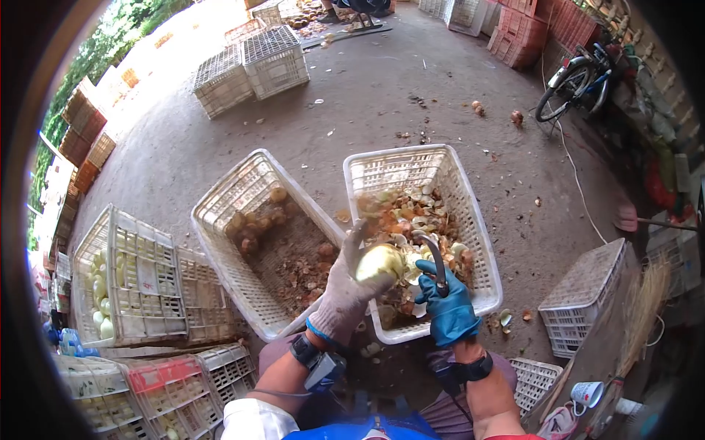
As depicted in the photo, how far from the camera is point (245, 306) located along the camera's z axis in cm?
52.2

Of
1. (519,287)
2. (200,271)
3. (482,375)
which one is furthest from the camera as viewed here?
(519,287)

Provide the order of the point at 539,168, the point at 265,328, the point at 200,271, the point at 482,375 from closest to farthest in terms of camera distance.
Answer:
the point at 482,375, the point at 265,328, the point at 200,271, the point at 539,168

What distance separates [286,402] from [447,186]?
752 mm

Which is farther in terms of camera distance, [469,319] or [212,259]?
[212,259]

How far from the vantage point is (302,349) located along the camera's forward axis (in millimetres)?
274

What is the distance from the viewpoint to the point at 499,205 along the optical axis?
919 millimetres

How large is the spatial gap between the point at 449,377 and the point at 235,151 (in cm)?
126.6

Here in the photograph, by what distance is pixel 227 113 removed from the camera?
1.038 m

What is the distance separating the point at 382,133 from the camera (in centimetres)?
102.2

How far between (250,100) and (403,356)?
157.8 cm

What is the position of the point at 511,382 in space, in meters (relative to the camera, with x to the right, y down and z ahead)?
(0.259, 0.288, 0.284)

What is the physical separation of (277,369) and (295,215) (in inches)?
26.31

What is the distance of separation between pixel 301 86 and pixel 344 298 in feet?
4.338

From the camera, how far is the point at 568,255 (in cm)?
85.4

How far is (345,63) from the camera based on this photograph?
4.007 ft

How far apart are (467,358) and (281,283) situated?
69.5 centimetres

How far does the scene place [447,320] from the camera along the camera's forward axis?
11.91 inches

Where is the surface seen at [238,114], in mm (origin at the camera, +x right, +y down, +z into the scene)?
(-796, -674, 1044)

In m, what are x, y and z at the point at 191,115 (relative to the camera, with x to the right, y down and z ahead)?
(-1.271, -0.790, 1.049)

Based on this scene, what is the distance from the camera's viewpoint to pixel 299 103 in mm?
1088

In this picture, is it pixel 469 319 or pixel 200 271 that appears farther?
pixel 200 271
